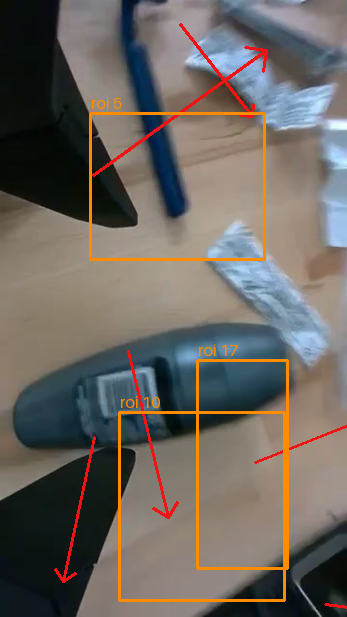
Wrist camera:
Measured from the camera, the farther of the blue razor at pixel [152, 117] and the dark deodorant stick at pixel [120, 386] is the blue razor.
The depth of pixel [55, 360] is 5.5 inches.
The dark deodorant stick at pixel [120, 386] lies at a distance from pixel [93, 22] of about 6.8 inches.
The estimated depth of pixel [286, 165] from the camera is 7.1 inches.
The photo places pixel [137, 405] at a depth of 4.6 inches.
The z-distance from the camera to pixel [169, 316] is 6.2 inches.
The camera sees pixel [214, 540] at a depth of 6.3 inches.
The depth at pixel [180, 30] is 6.4 inches.
